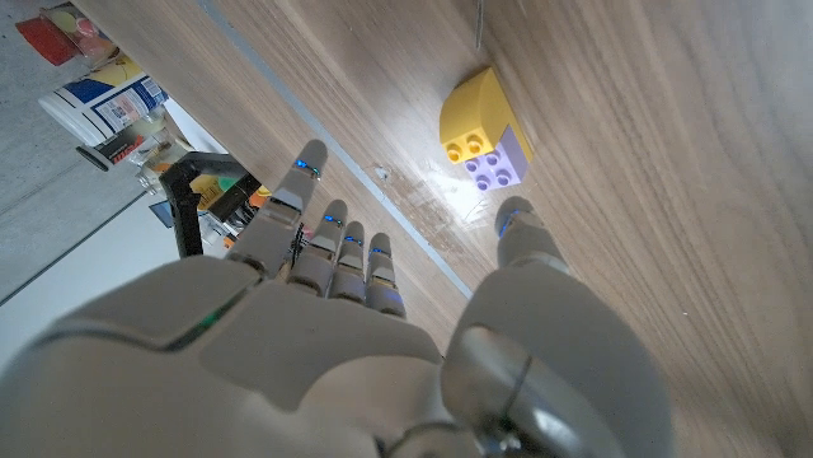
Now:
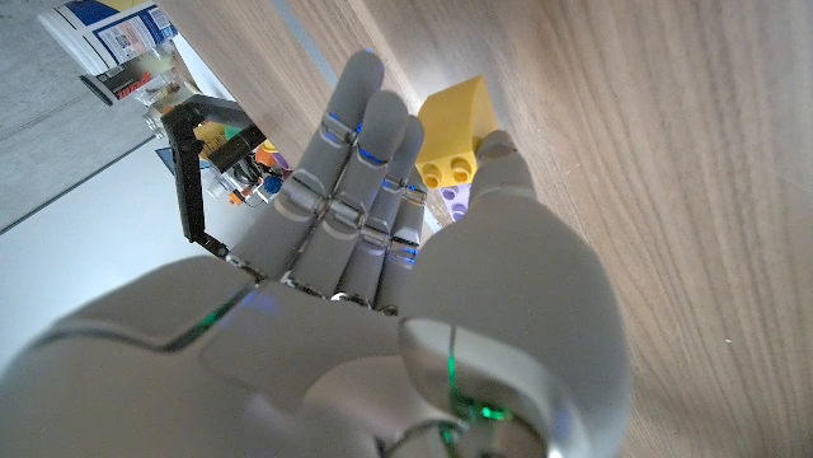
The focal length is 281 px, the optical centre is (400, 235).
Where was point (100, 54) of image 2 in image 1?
[98, 126]
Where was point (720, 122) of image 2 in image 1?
[630, 144]
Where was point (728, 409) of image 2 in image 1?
[703, 374]
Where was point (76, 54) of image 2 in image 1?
[76, 129]
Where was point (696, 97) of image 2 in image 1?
[609, 128]
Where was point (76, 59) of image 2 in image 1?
[75, 133]
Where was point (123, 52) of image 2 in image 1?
[120, 122]
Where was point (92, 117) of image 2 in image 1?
[84, 183]
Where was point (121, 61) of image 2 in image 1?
[117, 130]
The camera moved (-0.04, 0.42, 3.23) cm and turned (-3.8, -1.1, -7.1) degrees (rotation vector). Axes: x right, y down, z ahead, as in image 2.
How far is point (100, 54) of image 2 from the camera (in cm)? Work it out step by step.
In image 1: (98, 126)
Lens distortion: small, but non-square pixels can throw off triangulation
Depth by eye ~ 57.2 cm
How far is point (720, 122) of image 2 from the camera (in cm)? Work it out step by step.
In image 1: (630, 144)
Lens distortion: small, but non-square pixels can throw off triangulation
Depth by eye ~ 12.4 cm
